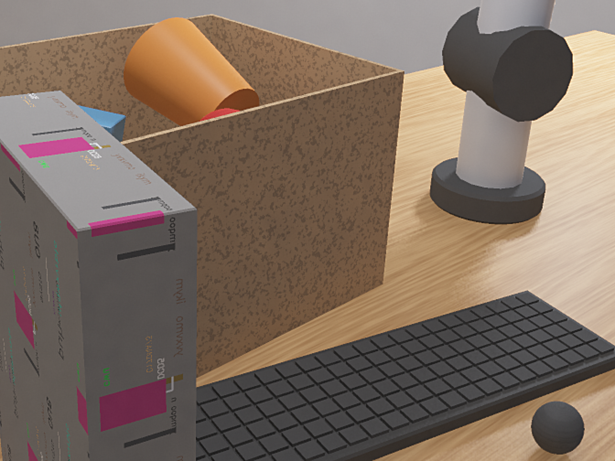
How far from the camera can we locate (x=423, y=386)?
75.9 centimetres

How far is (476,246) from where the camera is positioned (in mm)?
1033

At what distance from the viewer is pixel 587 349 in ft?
2.681

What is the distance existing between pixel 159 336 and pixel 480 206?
28.15 inches

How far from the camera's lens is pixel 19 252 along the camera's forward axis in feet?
1.534

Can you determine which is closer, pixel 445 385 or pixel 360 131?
pixel 445 385

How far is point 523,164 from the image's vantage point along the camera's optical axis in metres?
1.102

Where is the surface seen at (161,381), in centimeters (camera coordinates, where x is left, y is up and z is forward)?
(6.6, -6.9, 42.9)

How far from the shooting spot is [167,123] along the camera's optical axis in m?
1.004

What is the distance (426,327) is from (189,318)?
44.8 cm

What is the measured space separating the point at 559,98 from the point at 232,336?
493 millimetres

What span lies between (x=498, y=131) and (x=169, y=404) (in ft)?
2.352

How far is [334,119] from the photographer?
31.37 inches

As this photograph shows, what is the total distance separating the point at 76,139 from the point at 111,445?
0.490ft

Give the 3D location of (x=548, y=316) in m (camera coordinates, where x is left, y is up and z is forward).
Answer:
(-0.225, -0.080, 0.867)

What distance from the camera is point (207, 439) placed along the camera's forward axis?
68.0 centimetres

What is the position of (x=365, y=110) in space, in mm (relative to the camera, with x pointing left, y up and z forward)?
(-51, 106, 825)

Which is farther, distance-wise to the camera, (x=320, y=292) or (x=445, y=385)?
(x=320, y=292)

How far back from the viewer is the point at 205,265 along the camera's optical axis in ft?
2.427

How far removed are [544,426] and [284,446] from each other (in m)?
0.195
